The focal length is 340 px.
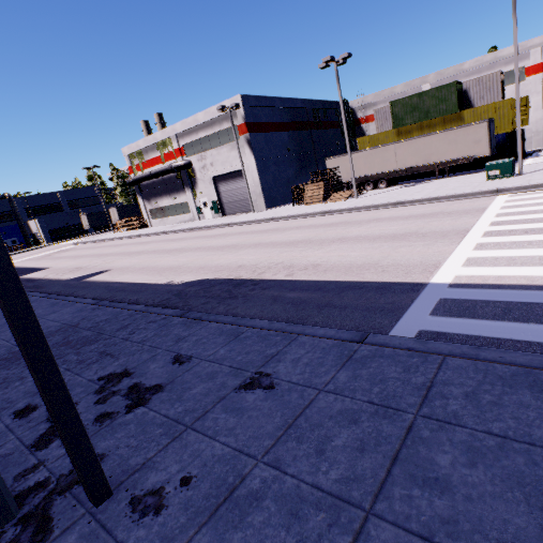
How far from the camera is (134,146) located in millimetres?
45222

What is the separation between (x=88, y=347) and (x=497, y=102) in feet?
117

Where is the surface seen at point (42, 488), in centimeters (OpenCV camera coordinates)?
(-258, 246, 410)

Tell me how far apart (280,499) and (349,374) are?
1.97 m

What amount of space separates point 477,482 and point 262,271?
9874mm

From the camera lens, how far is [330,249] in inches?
523

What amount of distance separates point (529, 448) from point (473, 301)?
3.92 m

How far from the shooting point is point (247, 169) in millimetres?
34752

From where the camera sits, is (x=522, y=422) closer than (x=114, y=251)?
Yes

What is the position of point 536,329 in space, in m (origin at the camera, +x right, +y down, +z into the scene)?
(4.11, 0.89, 5.08)

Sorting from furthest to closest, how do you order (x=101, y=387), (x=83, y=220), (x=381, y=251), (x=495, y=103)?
(x=83, y=220)
(x=495, y=103)
(x=381, y=251)
(x=101, y=387)

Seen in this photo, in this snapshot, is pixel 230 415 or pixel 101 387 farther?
pixel 101 387

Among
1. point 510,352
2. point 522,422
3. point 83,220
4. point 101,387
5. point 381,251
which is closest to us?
point 522,422

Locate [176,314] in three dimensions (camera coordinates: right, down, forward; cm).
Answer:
(-241, 109, 896)

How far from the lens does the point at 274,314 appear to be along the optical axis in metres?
8.18

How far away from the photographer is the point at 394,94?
4344 cm

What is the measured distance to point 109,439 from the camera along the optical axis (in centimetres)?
466

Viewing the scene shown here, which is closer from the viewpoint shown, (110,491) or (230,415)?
(110,491)

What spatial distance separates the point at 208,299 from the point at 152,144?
1509 inches

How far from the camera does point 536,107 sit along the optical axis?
1369 inches

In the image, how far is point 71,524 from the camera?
139 inches

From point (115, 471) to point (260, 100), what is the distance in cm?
3567

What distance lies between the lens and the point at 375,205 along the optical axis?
20727 mm
